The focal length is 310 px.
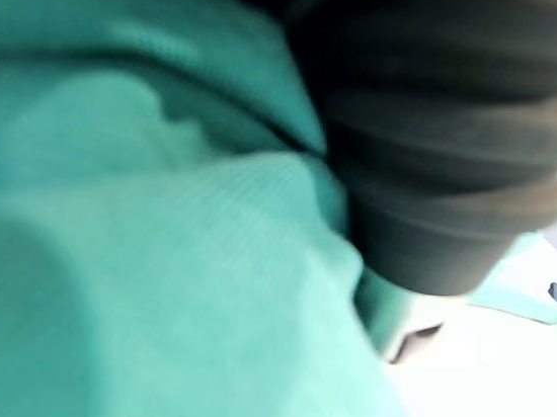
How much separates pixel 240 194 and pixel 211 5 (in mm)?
46

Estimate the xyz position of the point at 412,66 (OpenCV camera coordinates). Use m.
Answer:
(0.028, -0.030, 0.065)

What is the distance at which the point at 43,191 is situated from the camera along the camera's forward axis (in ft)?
0.17

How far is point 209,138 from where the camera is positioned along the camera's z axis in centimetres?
7.2

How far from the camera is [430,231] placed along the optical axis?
8.6 centimetres

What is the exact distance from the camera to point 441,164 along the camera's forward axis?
7.2 centimetres

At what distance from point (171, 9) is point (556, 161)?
11.1cm

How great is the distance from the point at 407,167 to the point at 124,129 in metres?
0.07

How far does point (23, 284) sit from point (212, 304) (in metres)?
0.03

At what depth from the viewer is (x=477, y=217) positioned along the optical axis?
92mm

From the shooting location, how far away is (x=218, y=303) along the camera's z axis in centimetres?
6.0

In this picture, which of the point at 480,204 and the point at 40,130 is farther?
the point at 480,204

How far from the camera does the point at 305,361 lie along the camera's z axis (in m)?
0.07

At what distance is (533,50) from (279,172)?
0.07 metres

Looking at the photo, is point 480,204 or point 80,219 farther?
point 480,204

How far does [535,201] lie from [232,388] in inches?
4.28

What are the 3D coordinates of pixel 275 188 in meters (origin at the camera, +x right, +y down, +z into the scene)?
(-0.001, -0.005, 0.073)

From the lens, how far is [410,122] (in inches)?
2.71

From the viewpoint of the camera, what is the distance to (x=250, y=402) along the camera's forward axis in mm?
70

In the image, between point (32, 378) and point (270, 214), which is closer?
point (32, 378)

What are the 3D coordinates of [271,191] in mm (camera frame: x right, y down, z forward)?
(-2, -4, 72)
